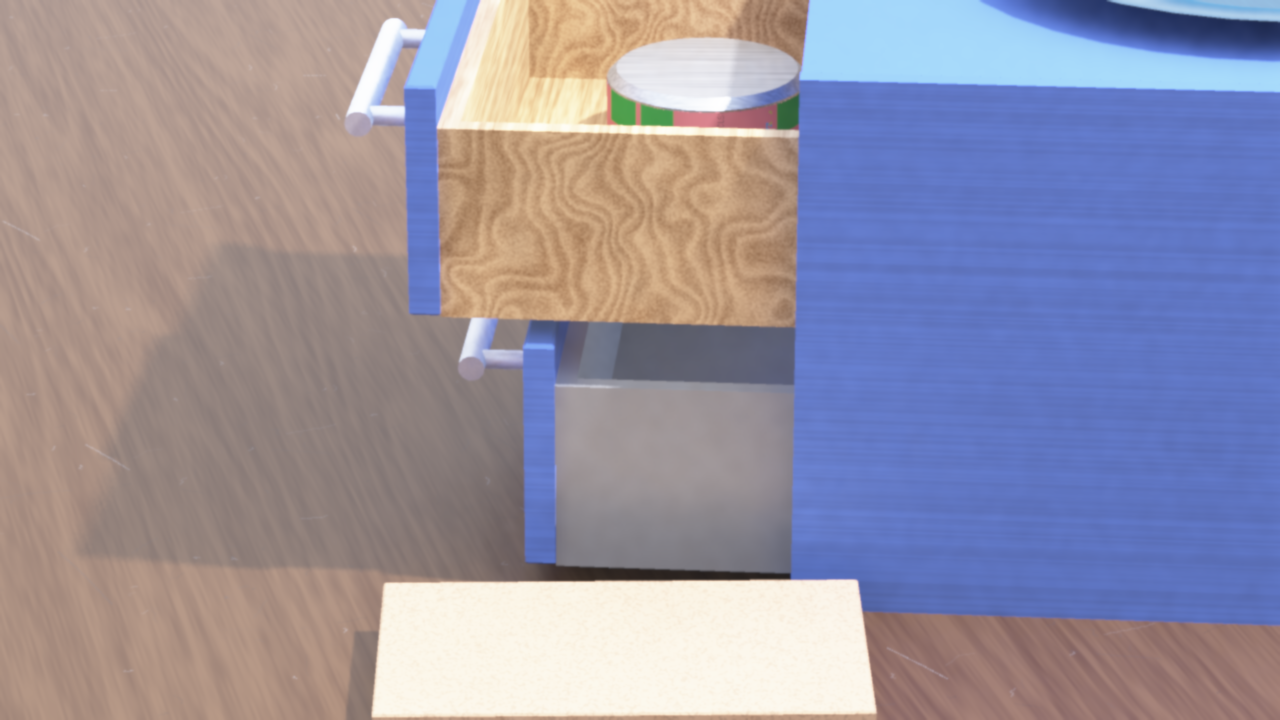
Can you measure the can located at (705, 86) to the box located at (623, 651)?
Answer: 1.0 feet.
dist the spot at (1203, 286) to the spot at (812, 719)?
Answer: 0.7 feet.
Camera distance of the box located at (623, 651)?
Answer: 5.0 feet.
Distance of the spot at (812, 719) from the lens?
Answer: 4.9 feet.
Range to the can located at (705, 86)?
Answer: 5.6 feet.
Find the real distance, not the image one, between the spot at (151, 441) and the spot at (1181, 326).
Answer: 1.5 feet.
What's the z-distance of the spot at (654, 330) from the camera?
Answer: 6.0 feet.
